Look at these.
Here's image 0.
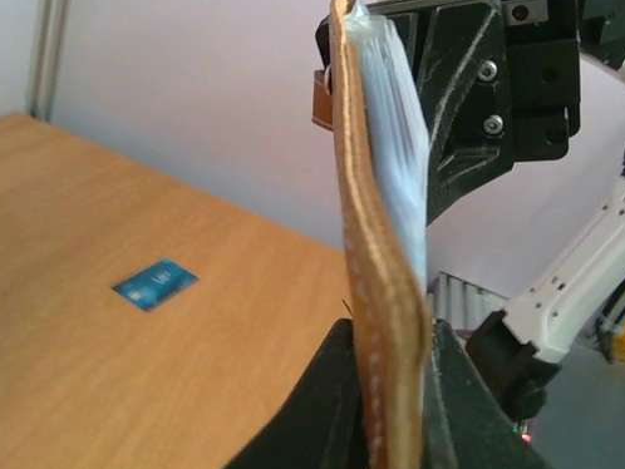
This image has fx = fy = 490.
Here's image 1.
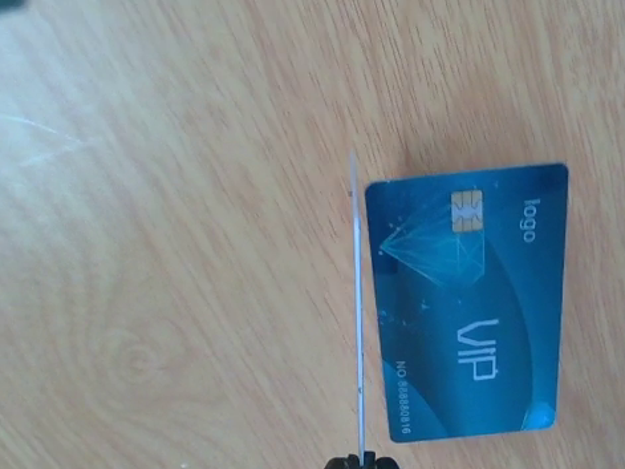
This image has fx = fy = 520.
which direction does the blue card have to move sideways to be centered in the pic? Left.
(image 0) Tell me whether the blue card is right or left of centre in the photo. Left.
